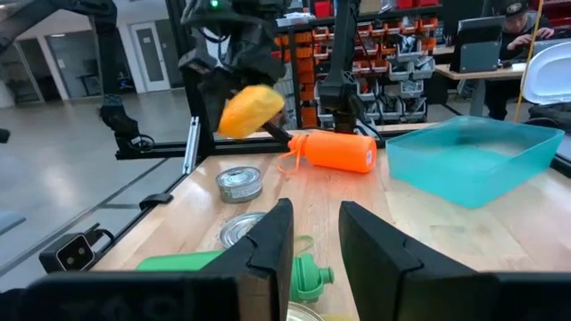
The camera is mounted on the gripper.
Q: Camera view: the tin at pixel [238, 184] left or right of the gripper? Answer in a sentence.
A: With respect to the fingers, the tin at pixel [238, 184] is located on the left.
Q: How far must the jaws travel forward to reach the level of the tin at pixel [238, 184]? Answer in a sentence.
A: Looking down the gripper's axis, the fingertips are behind the tin at pixel [238, 184] by 368 mm.
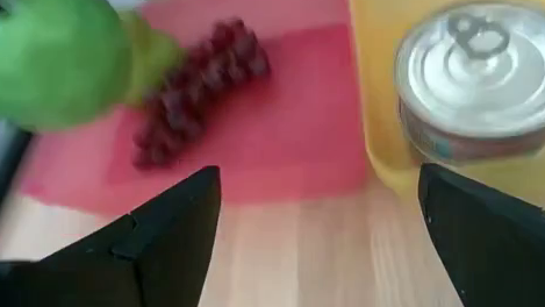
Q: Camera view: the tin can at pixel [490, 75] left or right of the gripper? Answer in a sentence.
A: With respect to the fingers, the tin can at pixel [490, 75] is located on the right.
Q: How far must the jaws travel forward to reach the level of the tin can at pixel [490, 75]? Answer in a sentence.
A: Looking down the gripper's axis, the fingertips are behind the tin can at pixel [490, 75] by 84 mm.
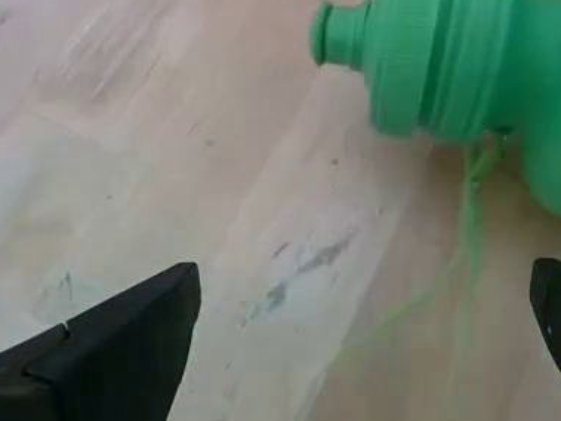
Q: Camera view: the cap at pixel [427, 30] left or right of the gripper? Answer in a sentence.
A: With respect to the fingers, the cap at pixel [427, 30] is located on the right.
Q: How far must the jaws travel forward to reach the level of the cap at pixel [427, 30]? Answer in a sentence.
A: Looking down the gripper's axis, the fingertips are behind the cap at pixel [427, 30] by 17 mm.
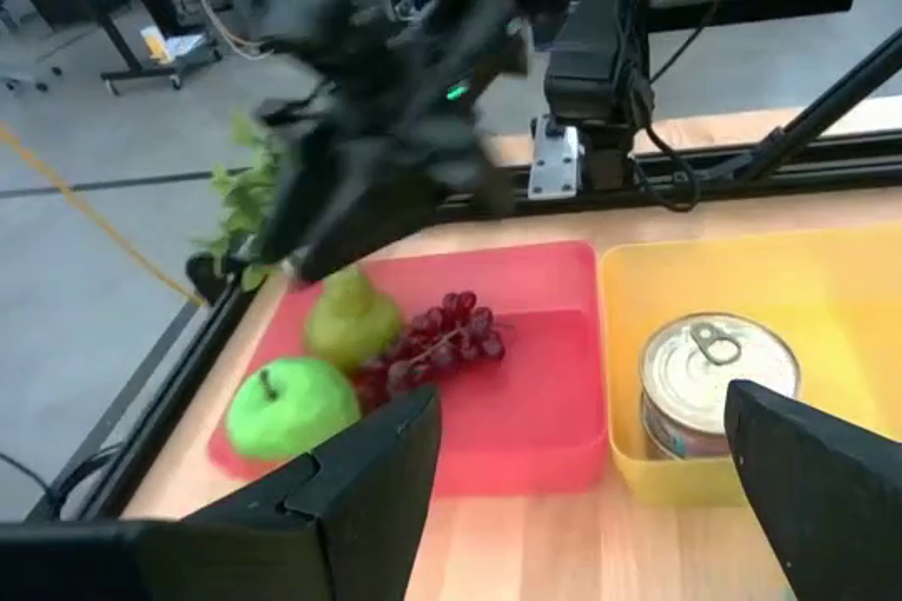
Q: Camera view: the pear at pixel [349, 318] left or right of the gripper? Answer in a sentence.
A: With respect to the fingers, the pear at pixel [349, 318] is located on the left.
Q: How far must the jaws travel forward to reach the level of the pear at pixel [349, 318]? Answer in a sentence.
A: Looking down the gripper's axis, the fingertips are behind the pear at pixel [349, 318] by 285 mm.
